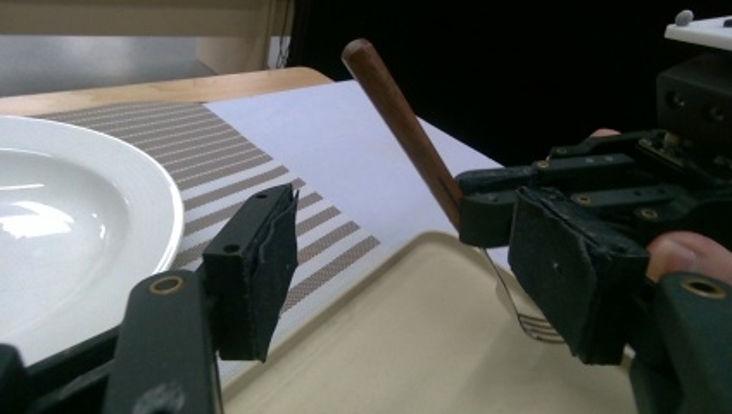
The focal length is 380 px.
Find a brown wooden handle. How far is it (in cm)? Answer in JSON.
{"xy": [359, 56], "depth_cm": 12.8}
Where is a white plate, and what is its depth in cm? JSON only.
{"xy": [92, 202], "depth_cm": 24.4}
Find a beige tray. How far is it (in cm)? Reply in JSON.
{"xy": [418, 347], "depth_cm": 24.2}
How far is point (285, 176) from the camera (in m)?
0.35
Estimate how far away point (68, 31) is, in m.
1.19
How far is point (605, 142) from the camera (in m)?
0.19
